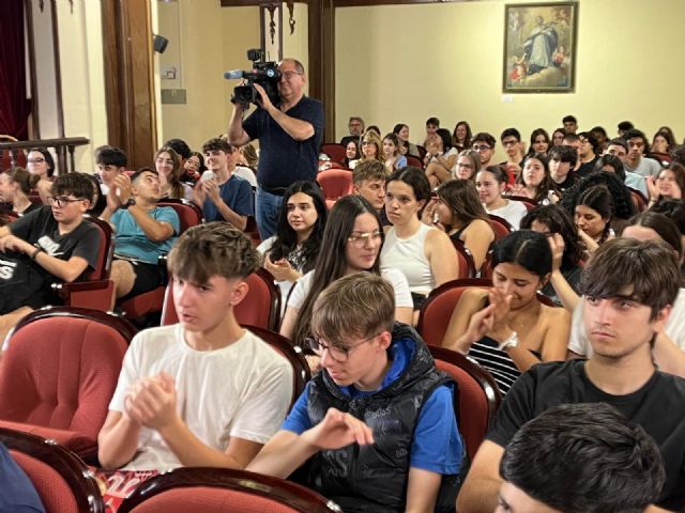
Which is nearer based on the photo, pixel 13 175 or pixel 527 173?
pixel 13 175

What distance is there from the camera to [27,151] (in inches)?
300

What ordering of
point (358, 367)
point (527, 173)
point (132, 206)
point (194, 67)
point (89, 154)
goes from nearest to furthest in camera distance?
point (358, 367) < point (132, 206) < point (527, 173) < point (89, 154) < point (194, 67)

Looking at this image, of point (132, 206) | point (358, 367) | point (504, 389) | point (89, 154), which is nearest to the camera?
point (358, 367)

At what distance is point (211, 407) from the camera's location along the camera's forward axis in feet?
6.73

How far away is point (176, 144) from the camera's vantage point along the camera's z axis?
682 centimetres

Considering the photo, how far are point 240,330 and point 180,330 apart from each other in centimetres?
16

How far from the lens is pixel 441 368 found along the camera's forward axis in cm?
217

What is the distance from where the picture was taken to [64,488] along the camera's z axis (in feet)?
5.34

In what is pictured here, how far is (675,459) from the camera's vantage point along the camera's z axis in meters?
1.67

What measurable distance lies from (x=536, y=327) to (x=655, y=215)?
661 mm

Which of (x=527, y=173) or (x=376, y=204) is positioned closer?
(x=376, y=204)

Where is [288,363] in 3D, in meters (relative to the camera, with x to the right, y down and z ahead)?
(-0.14, 0.28, 2.13)

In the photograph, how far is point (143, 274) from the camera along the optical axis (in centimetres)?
467

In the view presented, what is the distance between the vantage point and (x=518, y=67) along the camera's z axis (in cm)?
1218

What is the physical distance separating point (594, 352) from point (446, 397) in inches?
13.2

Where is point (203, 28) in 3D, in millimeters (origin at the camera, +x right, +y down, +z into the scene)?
(-1887, -3111, 11156)

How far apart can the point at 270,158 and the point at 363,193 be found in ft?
1.96

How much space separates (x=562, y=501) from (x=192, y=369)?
1206 millimetres

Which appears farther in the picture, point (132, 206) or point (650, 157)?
point (650, 157)

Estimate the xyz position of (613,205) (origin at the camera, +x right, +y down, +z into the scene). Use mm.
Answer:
(1326, -248, 4004)

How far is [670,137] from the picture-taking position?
10.2 m

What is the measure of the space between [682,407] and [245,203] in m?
3.93
